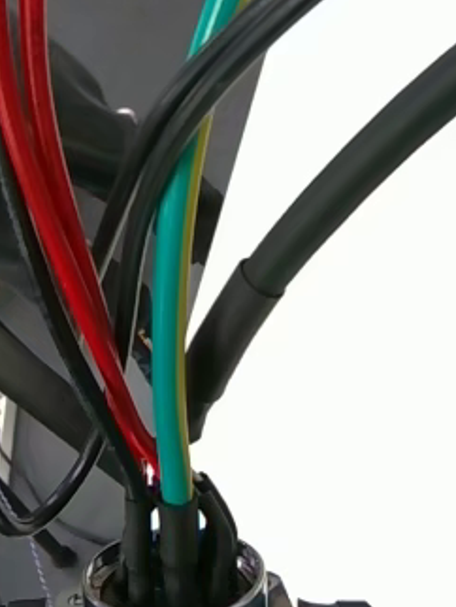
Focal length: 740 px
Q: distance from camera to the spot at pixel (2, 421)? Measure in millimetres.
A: 1622 millimetres
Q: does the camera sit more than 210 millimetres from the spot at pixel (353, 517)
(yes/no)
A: yes
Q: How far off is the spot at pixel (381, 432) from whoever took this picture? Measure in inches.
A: 17.1 inches
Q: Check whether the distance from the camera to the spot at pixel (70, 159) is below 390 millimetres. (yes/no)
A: no
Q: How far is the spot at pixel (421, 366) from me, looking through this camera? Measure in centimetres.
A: 44.4 centimetres
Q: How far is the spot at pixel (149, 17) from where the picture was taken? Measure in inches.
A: 85.2 inches
